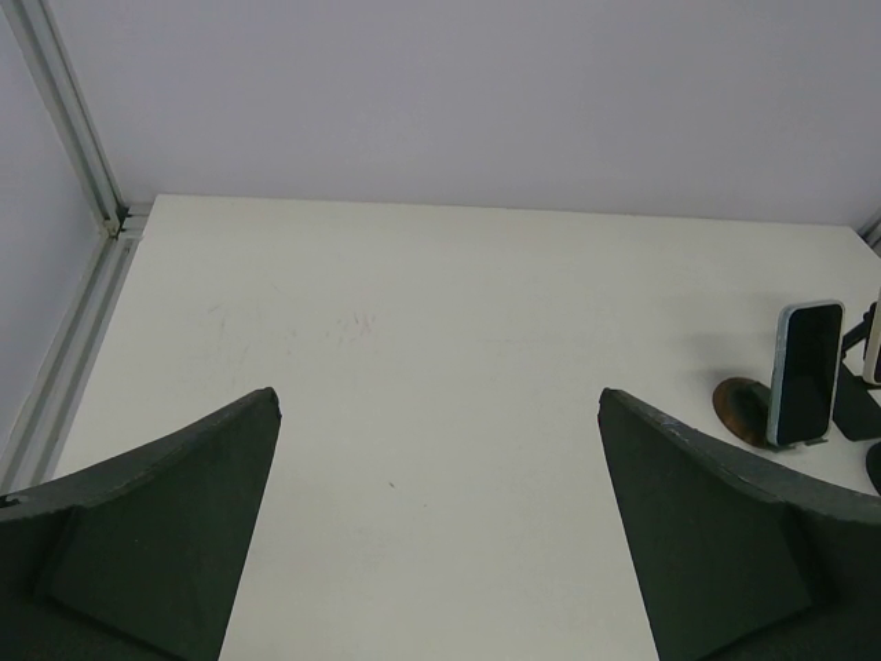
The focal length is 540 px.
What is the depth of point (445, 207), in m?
0.787
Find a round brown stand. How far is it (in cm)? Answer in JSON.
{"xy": [741, 398], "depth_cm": 60.7}
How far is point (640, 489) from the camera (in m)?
0.119
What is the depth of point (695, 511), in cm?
9.3
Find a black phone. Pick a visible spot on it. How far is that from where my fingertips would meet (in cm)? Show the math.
Where the fingertips would meet: at (437, 401), depth ≈ 14.9 cm
Black phone: at (808, 327), depth ≈ 52.7 cm
Forward = object depth - fingertip depth = 52.7 - 14.9 = 37.8 cm
Right of the fingertips ≈ 36.2 cm
Down from the fingertips ≈ -2.9 cm
Distance = √(forward² + right² + down²) = √(37.8² + 36.2² + (-2.9)²) = 52.4 cm
